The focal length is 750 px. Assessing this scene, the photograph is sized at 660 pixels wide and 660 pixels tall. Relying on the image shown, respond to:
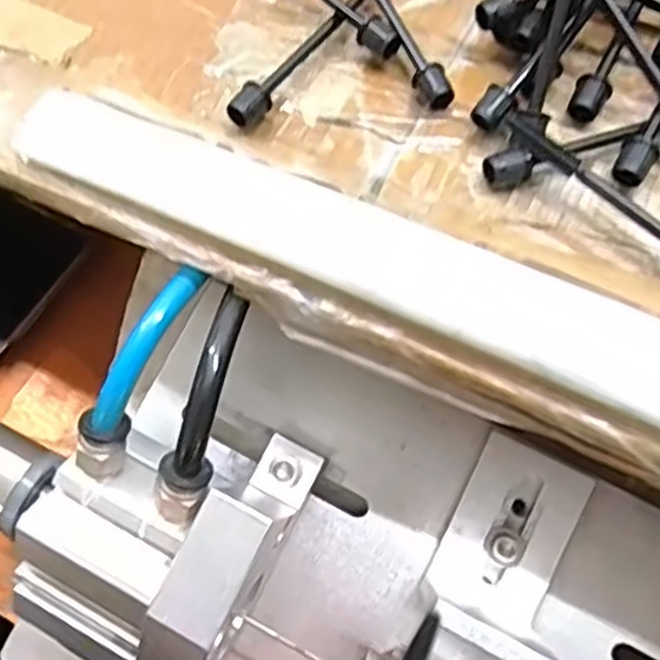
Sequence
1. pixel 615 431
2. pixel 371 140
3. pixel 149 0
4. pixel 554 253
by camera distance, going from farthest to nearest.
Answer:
1. pixel 149 0
2. pixel 371 140
3. pixel 554 253
4. pixel 615 431

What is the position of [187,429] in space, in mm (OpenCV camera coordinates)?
(-39, 27, 206)

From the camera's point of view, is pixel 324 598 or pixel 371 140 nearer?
pixel 371 140

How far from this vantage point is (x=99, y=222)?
0.728 feet

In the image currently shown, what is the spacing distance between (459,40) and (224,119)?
85 mm

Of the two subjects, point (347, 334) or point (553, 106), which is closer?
point (347, 334)

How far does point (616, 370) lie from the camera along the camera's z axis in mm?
186

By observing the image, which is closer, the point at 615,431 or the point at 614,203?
the point at 615,431

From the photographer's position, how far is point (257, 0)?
26.2 centimetres

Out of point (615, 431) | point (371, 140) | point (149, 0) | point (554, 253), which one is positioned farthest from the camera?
point (149, 0)

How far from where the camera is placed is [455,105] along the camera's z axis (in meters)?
0.237

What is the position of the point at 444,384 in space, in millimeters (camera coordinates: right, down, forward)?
(31, 15, 205)

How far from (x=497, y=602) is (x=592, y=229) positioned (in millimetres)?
126

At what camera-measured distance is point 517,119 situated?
0.222 m

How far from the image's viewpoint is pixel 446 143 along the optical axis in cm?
23.2

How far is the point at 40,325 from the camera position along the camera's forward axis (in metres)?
0.343

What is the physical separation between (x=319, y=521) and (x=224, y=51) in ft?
0.547

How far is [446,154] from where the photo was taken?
0.755 ft

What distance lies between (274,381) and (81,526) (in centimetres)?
8.6

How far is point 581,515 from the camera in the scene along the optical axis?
0.258 m

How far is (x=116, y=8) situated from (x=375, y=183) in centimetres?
11.8

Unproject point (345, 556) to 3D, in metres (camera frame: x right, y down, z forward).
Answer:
(0.006, 0.080, 0.265)

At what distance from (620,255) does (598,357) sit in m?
0.041
